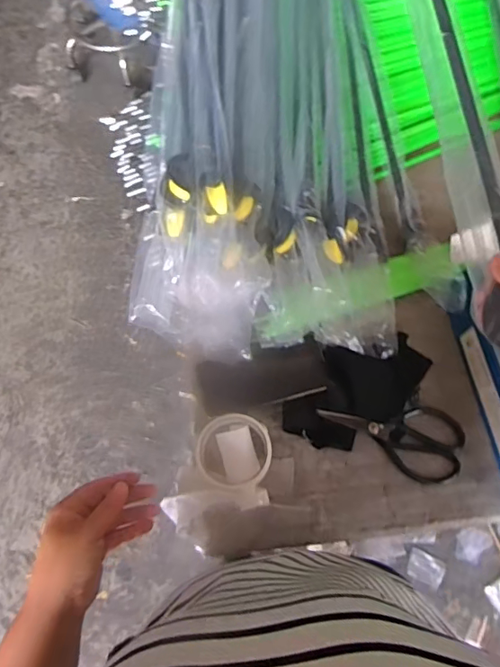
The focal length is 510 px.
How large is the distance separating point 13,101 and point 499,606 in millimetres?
2077

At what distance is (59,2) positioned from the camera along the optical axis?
186.1 centimetres

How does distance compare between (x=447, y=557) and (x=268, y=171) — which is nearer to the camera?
(x=268, y=171)

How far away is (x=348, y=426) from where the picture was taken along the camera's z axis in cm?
61.2

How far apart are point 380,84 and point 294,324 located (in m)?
0.404

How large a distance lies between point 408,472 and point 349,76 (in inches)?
22.31

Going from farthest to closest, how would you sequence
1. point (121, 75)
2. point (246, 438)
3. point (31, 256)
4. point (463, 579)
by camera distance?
point (121, 75) → point (31, 256) → point (463, 579) → point (246, 438)

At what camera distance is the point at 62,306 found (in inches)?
58.50

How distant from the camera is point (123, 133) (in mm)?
748

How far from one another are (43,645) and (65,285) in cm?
124.6

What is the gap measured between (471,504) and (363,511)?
125 millimetres

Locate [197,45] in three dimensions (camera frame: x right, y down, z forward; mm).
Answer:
(-74, -404, 710)

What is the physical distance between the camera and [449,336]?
25.66 inches

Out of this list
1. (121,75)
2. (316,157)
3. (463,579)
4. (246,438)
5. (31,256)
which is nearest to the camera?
(246,438)

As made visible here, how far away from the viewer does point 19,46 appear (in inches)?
71.49

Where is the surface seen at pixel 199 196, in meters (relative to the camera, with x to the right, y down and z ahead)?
(-0.061, -0.163, 0.603)

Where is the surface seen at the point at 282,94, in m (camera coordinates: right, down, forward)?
(0.046, -0.337, 0.714)

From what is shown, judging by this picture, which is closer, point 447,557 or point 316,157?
point 316,157

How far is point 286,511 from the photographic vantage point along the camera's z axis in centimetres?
57.5

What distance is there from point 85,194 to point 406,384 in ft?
4.320

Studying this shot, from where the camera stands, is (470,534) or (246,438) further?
(470,534)

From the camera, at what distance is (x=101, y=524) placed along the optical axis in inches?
17.16

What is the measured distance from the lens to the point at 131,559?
124.1 cm
